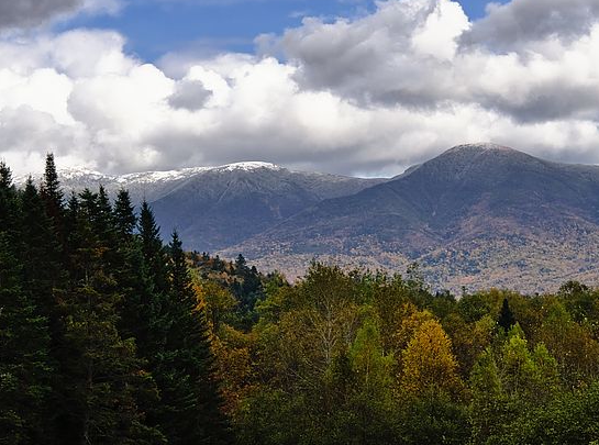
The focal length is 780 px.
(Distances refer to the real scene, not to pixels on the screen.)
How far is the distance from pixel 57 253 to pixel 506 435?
40.8 meters

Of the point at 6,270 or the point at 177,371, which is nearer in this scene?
the point at 6,270

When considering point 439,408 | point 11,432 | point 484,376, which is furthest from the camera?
point 484,376

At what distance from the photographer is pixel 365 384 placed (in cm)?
7036

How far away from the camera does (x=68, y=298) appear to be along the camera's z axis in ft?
207

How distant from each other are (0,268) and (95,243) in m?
10.5

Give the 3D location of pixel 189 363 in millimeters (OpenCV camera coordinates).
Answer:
(-10928, 13939, 78919)

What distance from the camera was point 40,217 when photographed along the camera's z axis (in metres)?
70.4

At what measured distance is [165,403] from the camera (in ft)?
235

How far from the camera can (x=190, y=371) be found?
7967cm

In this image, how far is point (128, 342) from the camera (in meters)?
59.2

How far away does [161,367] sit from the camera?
7205cm

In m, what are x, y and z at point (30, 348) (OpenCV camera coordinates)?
(-18.64, 8.71, 54.96)

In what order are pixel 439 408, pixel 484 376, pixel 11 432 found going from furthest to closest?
pixel 484 376
pixel 439 408
pixel 11 432

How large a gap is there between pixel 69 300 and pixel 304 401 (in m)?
24.0

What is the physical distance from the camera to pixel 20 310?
53.4 meters

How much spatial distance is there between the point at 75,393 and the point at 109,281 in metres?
8.76

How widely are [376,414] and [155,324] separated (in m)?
21.7

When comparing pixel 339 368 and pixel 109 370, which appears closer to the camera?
pixel 109 370

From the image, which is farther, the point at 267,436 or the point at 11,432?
the point at 267,436

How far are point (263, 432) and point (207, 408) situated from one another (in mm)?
7793

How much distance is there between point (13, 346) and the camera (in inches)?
2140

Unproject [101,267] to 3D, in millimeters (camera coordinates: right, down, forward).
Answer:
(-16465, 3721, 65576)
